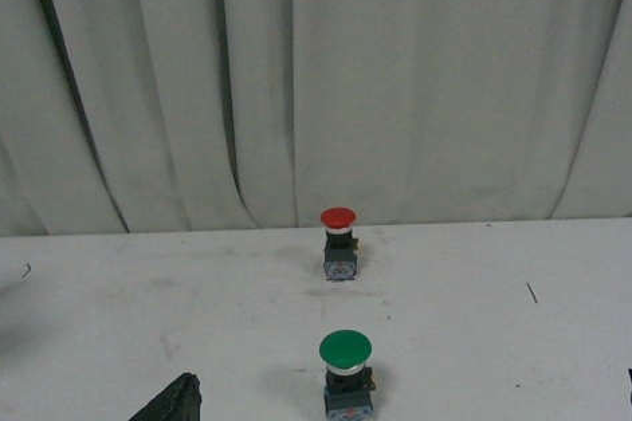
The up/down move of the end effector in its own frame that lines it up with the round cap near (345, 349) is 7 inches down.
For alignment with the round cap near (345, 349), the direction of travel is left.
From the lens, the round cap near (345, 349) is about 15 inches away.
